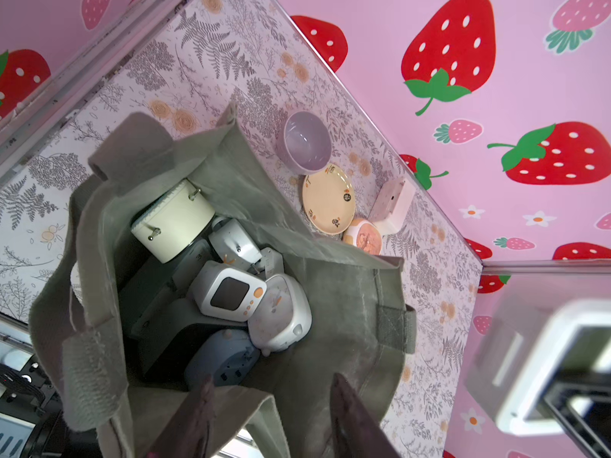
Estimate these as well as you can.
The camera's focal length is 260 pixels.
Give me the depth of pixel (544, 261). (in cm) Leave out the unit. 88.9
Pixel (572, 175) is how far from the camera? (in cm) Leave out the unit. 65.8
Estimate depth: pixel (511, 252). (in cm) Leave out the unit. 92.0
Guess how far pixel (451, 197) is from the lens. (in cm) Leave out the unit. 84.0
